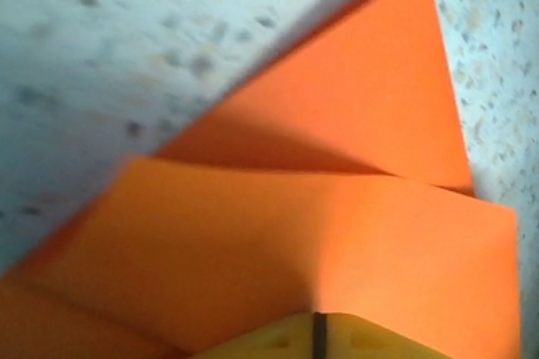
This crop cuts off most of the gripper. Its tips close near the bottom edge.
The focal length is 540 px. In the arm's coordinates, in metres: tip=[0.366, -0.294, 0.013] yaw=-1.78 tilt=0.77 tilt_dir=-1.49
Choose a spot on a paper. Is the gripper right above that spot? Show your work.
Paper: pixel (326, 230)
Spot straight below the gripper: (307, 335)
Gap right in the image ≈ 0.002 m
Gap up in the image ≈ 0.020 m
Image right, in the arm's axes = (cos(yaw), sin(yaw)) = (cos(-1.78), sin(-1.78)) = (-0.208, -0.978)
Image up, in the arm's axes = (-sin(yaw), cos(yaw)) = (0.978, -0.208)
Move = gap right × image right + gap up × image up = 0.002 × (-0.208, -0.978) + 0.020 × (0.978, -0.208) = (0.019, -0.006) m
New position = tip + move = (0.366, -0.294) + (0.019, -0.006) = (0.385, -0.300) m
Length of the move = √(0.019² + (-0.006)²) = 0.01992 m
Lined up (within 0.02 m)? 0.01992 < 0.02, so yes
